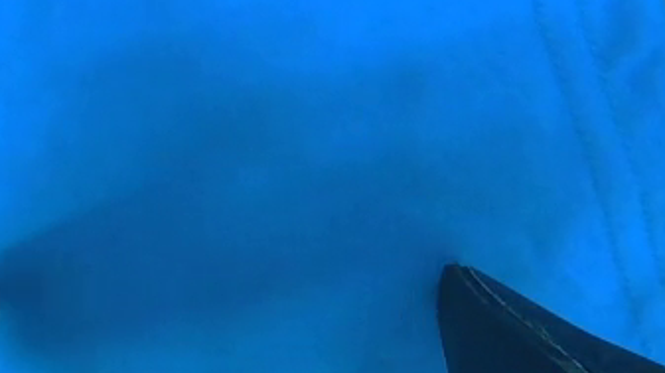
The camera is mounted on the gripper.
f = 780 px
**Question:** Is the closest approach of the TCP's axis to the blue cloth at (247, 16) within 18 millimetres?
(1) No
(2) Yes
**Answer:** (1) No

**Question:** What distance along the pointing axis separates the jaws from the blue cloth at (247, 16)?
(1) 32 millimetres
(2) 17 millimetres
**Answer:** (1) 32 millimetres

